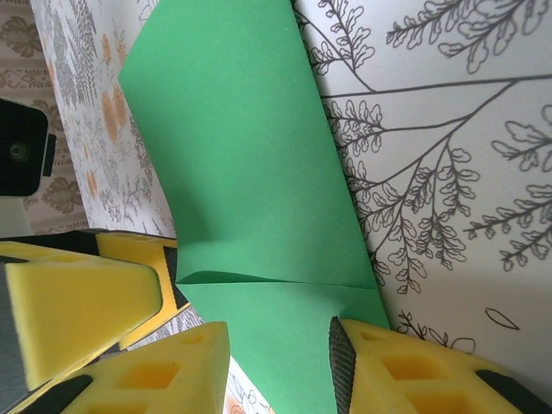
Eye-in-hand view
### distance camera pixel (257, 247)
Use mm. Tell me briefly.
In camera coordinates, pixel (257, 247) has a depth of 110mm.

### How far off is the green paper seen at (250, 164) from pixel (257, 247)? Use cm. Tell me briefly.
The real-world distance between pixel (257, 247) and the green paper seen at (250, 164) is approximately 2.7cm.

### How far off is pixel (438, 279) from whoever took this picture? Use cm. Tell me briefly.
Pixel (438, 279) has a depth from the camera of 7.1cm.

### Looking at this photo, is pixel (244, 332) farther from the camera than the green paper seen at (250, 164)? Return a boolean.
true

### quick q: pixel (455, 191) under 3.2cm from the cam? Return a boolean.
false

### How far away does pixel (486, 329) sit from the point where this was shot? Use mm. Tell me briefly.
From the viewpoint of this photo, pixel (486, 329) is 65mm away.

